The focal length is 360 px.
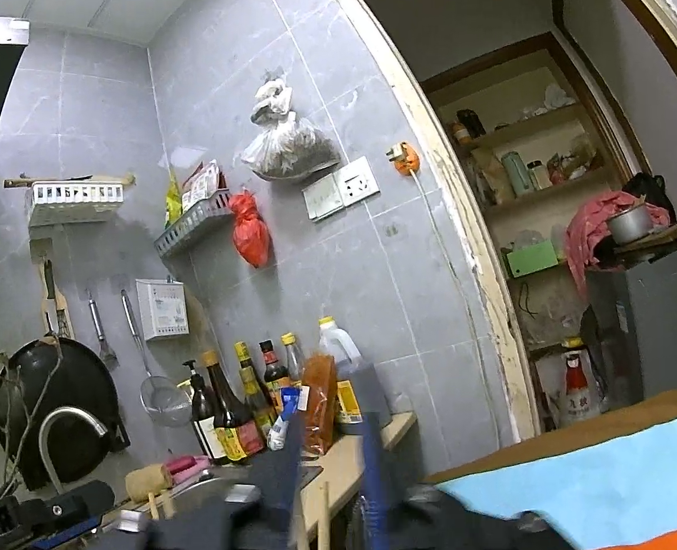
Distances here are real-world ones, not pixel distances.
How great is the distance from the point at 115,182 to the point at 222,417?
0.647 meters

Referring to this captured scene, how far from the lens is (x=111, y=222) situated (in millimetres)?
858

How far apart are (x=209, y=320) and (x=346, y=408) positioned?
51.7 cm

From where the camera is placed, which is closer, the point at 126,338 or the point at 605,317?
the point at 126,338

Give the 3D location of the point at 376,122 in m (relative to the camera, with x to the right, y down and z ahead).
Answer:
(0.082, -0.334, 0.733)

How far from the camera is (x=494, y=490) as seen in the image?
1.017ft

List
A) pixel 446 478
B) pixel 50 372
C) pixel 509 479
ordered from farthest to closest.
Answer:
pixel 50 372
pixel 446 478
pixel 509 479

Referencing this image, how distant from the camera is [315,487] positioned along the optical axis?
1.641 ft

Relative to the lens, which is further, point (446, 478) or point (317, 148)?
point (317, 148)

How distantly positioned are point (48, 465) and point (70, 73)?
1185 mm

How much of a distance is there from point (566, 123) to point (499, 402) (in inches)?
70.30

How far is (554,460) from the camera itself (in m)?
0.311

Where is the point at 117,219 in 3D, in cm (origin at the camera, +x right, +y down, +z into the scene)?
(-61.4, -18.0, 87.9)

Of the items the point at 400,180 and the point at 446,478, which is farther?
the point at 400,180

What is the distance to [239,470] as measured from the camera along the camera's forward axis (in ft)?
2.215

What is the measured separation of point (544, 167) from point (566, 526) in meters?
1.929

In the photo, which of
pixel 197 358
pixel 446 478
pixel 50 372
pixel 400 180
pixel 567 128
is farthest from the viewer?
pixel 567 128

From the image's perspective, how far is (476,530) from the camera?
0.057m

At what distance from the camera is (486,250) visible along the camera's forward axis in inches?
26.04

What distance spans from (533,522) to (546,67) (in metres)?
2.342

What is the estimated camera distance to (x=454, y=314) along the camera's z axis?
0.683 metres

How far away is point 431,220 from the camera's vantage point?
69.5cm

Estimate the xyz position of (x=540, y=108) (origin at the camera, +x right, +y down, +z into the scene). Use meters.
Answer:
(1.106, -0.968, 1.633)
